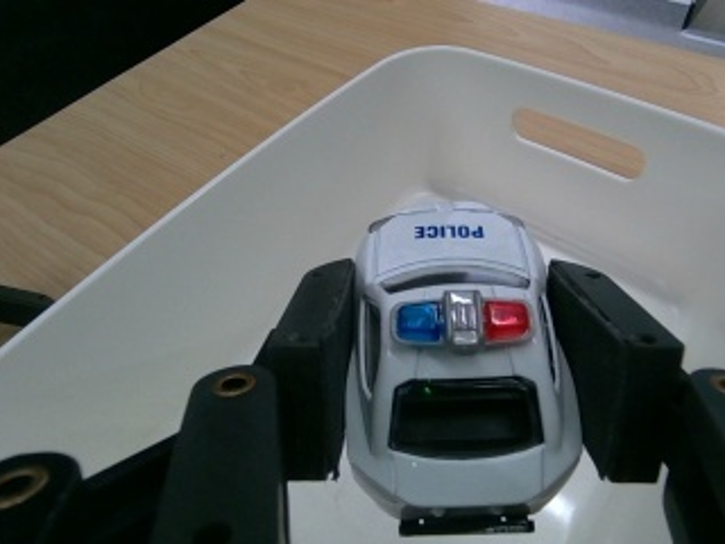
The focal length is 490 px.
<question>Which is the far one, point x=266, y=225 or point x=10, y=200?</question>
<answer>point x=10, y=200</answer>
<question>Which one is deeper in the image, point x=334, y=85 or point x=309, y=28?</question>
<answer>point x=309, y=28</answer>
<question>Is point x=64, y=173 in front of point x=669, y=347, as seen from the camera? Write 1 for yes and 0 for no.</question>
<answer>0</answer>
<question>What depth would a depth sensor at the camera report for point x=300, y=164? Roughly is fine.</question>
<answer>24 cm</answer>
